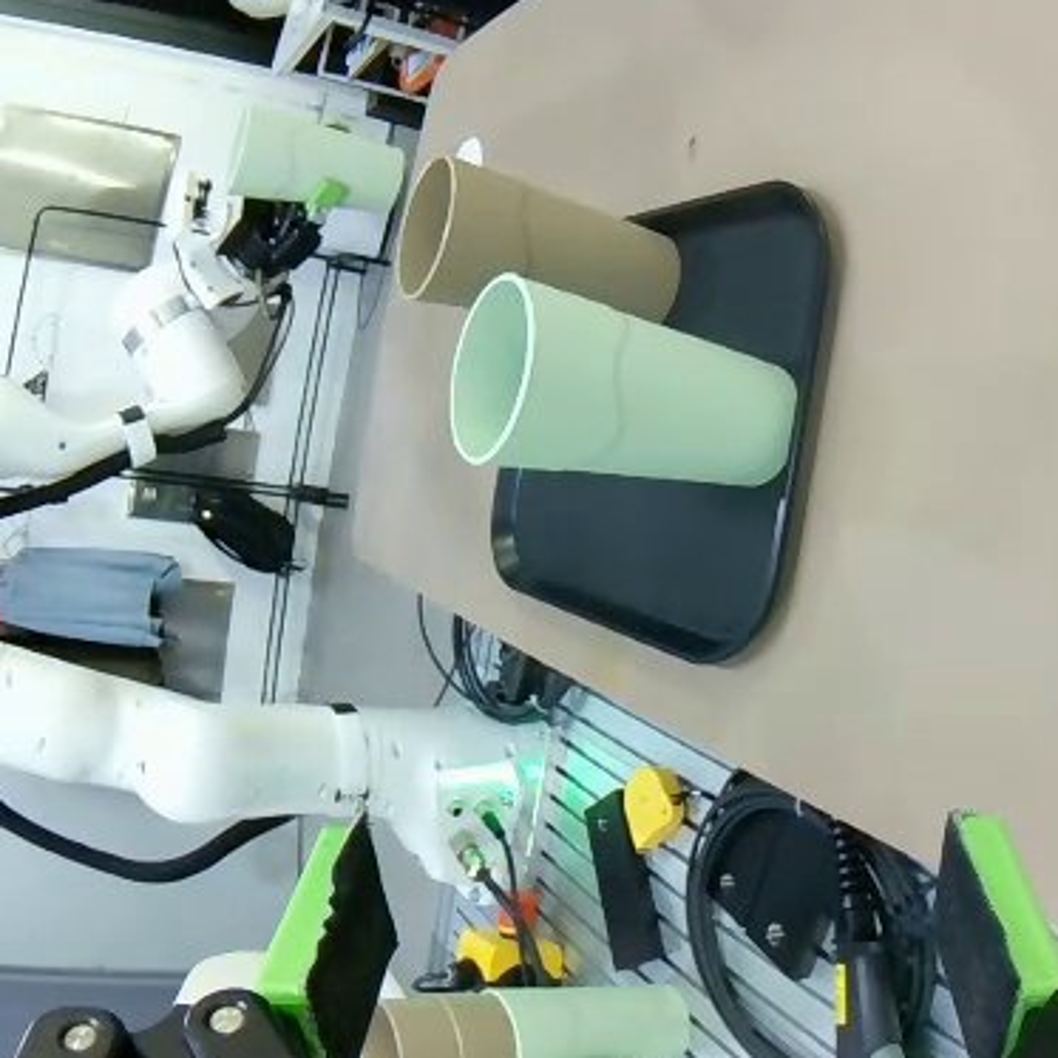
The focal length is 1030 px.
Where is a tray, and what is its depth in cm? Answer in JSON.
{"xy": [676, 563], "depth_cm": 59.3}
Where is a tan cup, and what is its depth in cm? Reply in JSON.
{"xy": [480, 222], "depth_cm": 53.2}
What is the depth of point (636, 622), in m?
0.612
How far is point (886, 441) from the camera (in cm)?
46.4
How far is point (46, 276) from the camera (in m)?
3.487
